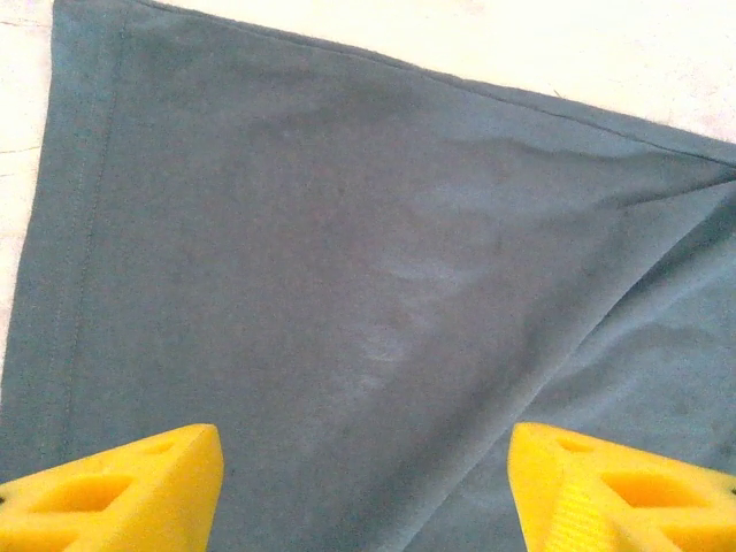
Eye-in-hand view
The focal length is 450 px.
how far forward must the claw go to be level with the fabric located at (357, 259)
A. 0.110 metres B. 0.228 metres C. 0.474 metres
A.

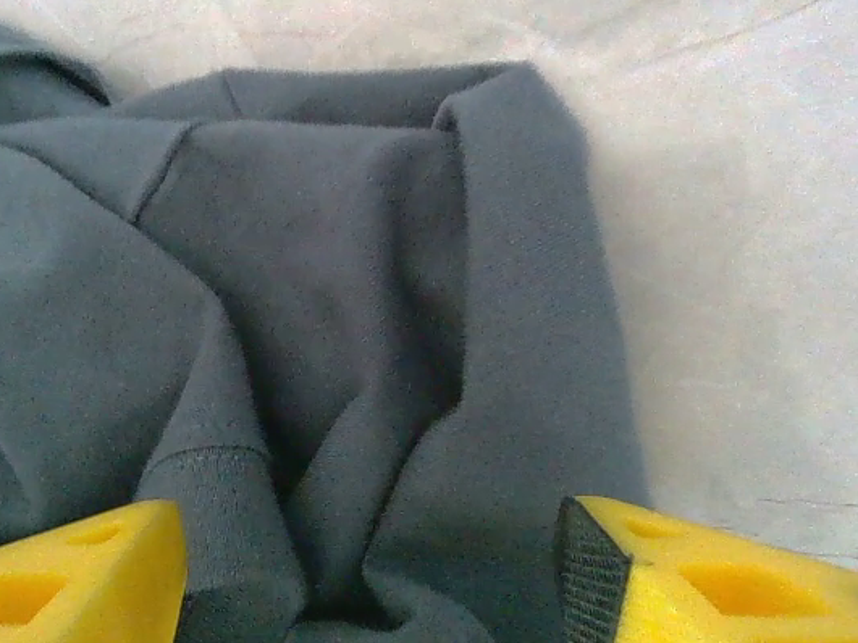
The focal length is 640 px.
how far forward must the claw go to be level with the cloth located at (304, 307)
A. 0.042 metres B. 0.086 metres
A.

